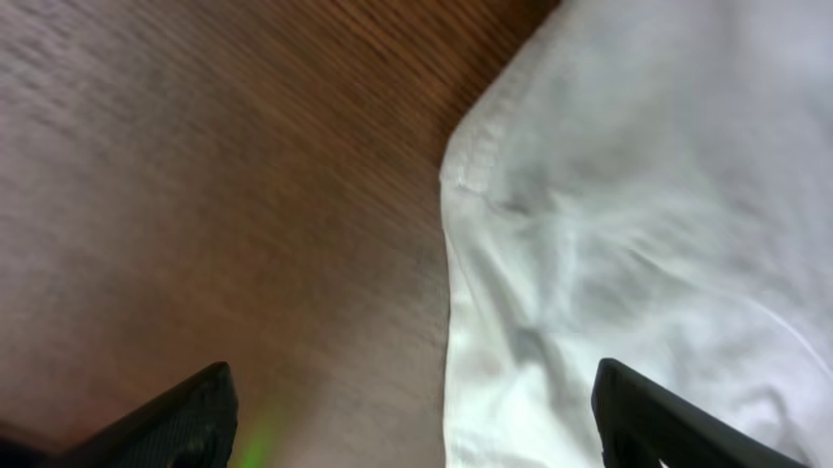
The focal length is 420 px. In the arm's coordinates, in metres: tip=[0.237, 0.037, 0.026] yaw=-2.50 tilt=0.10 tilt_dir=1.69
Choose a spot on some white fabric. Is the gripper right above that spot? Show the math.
White fabric: pixel (638, 167)
Where the gripper would land: (421, 277)
Offset right in the picture ≈ 0.056 m
Offset up in the picture ≈ 0.038 m
Picture right, in the arm's axes = (cos(yaw), sin(yaw)) = (cos(-2.50), sin(-2.50)) = (-0.801, -0.598)
Picture up, in the arm's axes = (-sin(yaw), cos(yaw)) = (0.598, -0.801)
Move = offset right × picture right + offset up × picture up = 0.056 × (-0.801, -0.598) + 0.038 × (0.598, -0.801) = (-0.022, -0.064) m
Goal = tip + move = (0.237, 0.037) + (-0.022, -0.064) = (0.215, -0.027) m
Length of the move = √((-0.022)² + (-0.064)²) = 0.068 m
Lined up (within 0.02 m)? 0.068 ≥ 0.02, so no
